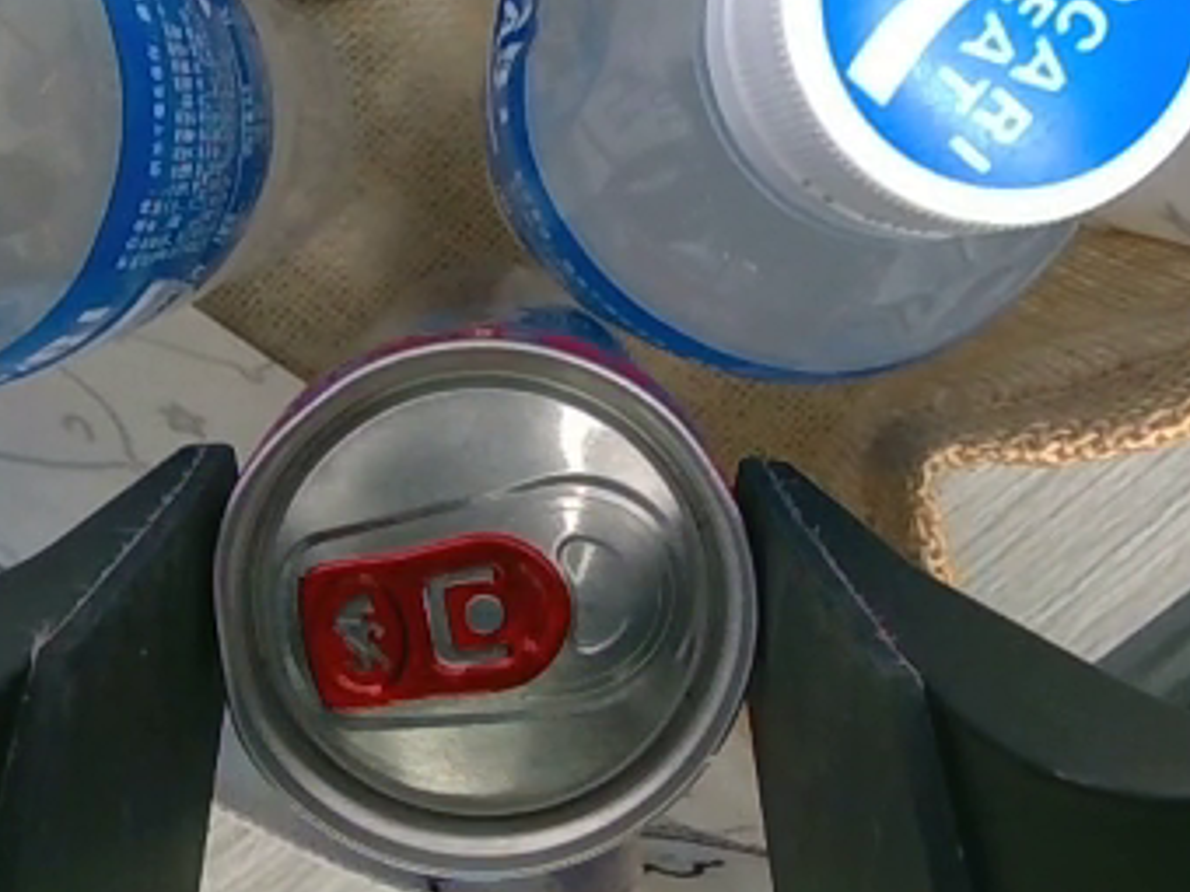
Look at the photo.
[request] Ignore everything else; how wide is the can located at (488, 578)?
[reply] 4.9 cm
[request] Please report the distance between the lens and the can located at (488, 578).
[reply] 12.3 cm
